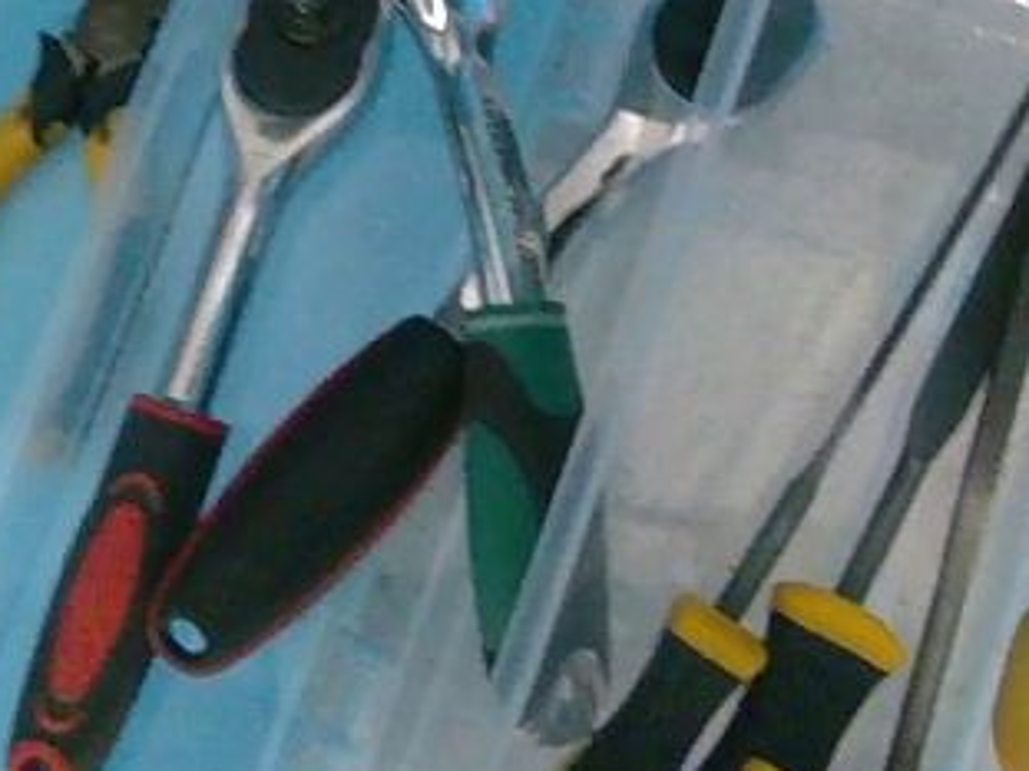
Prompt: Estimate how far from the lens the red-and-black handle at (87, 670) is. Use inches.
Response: Approx. 8.0 inches.

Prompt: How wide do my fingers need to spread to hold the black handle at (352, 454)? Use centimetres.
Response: Approx. 2.2 centimetres.

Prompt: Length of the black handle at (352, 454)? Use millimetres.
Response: Approx. 68 millimetres.

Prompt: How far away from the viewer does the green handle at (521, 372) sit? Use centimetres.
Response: Approx. 19.6 centimetres.

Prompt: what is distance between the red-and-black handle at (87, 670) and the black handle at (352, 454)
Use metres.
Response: Approx. 0.054 metres.

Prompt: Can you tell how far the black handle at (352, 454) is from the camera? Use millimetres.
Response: Approx. 206 millimetres.

